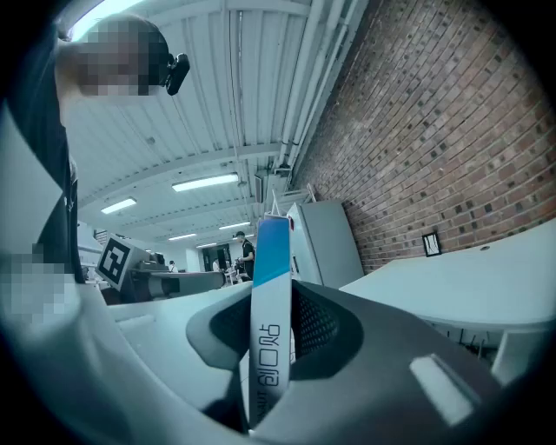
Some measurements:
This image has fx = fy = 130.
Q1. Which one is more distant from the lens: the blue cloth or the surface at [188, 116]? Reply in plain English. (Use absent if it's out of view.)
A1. absent

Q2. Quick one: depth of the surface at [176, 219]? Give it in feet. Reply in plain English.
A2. Approximately 11.4 feet.

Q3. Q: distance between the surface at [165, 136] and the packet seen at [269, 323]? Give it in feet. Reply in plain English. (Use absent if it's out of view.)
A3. Roughly 8.2 feet in a straight line.

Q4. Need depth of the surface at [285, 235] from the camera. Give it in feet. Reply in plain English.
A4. Roughly 0.3 feet.

